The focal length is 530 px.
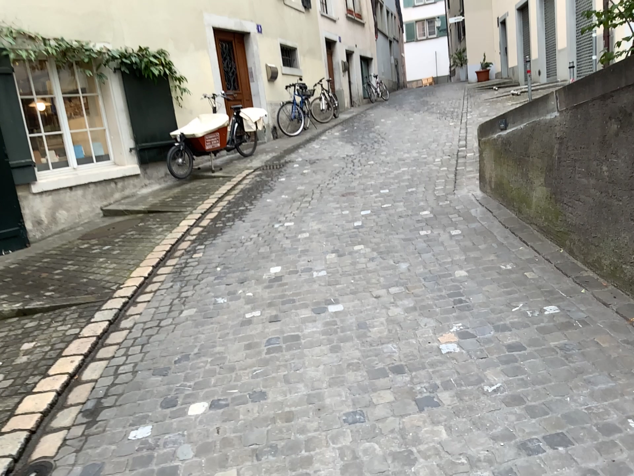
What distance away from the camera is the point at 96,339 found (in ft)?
11.3

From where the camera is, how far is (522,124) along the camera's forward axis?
3.95 meters

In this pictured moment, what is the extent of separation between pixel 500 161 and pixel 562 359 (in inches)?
95.1

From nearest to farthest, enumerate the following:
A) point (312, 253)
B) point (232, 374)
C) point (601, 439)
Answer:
point (601, 439)
point (232, 374)
point (312, 253)

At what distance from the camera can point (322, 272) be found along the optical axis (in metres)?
3.93

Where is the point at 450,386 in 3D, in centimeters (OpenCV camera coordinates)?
(63, 67, 240)

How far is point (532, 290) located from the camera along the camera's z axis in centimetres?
314

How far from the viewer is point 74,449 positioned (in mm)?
2414

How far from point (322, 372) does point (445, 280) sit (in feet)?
3.94

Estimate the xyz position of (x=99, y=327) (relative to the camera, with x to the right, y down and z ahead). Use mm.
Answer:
(-1447, 606, 3602)

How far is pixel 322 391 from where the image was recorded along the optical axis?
254cm

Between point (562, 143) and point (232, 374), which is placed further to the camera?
point (562, 143)

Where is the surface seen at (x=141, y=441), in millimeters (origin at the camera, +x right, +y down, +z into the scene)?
(-771, 918, 2393)

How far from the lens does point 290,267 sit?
13.6ft

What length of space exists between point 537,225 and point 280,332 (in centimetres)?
206

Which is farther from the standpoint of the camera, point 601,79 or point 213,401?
point 601,79

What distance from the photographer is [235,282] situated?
405cm

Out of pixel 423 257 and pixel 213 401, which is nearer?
pixel 213 401

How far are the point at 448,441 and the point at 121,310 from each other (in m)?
2.65

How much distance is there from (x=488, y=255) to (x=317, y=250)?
137 cm

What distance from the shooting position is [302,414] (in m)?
2.39

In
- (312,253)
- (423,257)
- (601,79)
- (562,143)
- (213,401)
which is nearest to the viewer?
(213,401)

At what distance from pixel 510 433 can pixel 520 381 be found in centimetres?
35
